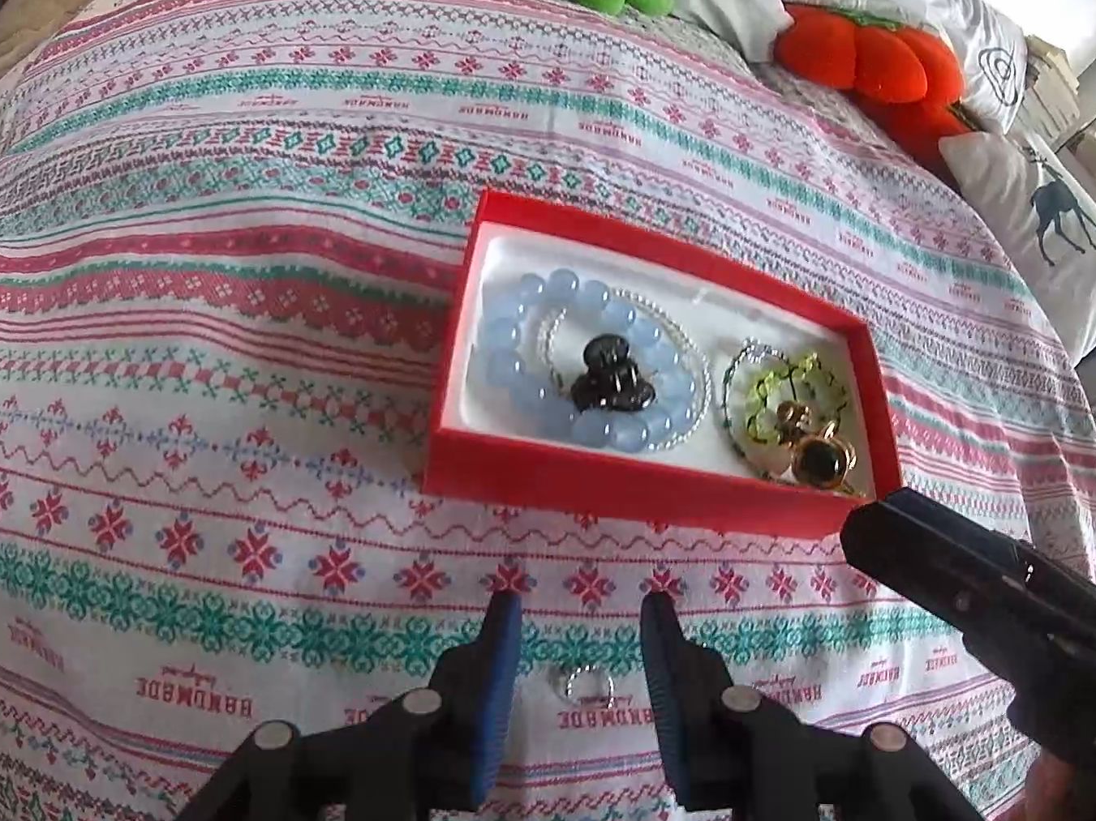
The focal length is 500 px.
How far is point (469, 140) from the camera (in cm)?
20.1
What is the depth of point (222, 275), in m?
0.146
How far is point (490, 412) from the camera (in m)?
0.139
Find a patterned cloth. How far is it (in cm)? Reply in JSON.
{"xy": [218, 201], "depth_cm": 14.9}
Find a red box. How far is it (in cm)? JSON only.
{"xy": [484, 464], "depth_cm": 13.5}
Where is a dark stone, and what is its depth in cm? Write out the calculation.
Pixel: (610, 383)
Opposite edges: (613, 410), (614, 334)
Size in the image = √((614 − 613)² + (410 − 334)²) = 76 px
Actual size ≈ 2.3 cm
Depth = focal length × actual size / size in the image = 500 × 2.3 / 76 = 15.1 cm
